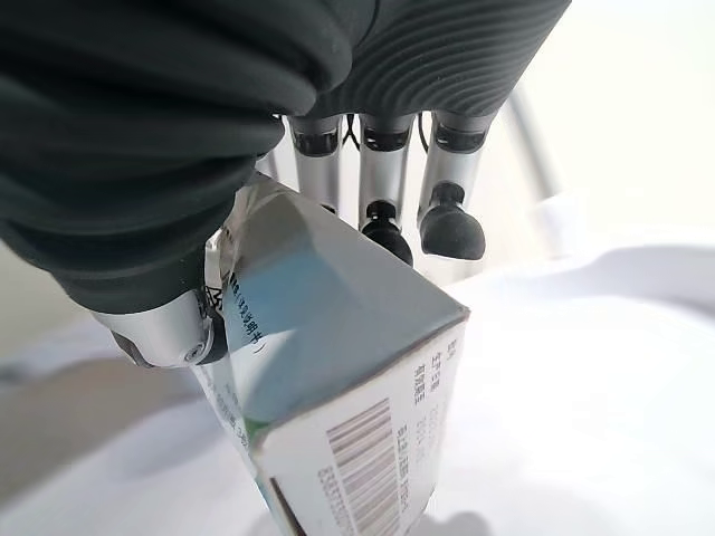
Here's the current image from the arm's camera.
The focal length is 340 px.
closest to cam between point (488, 225) and point (79, 193)?
[a] point (79, 193) [b] point (488, 225)
-> a
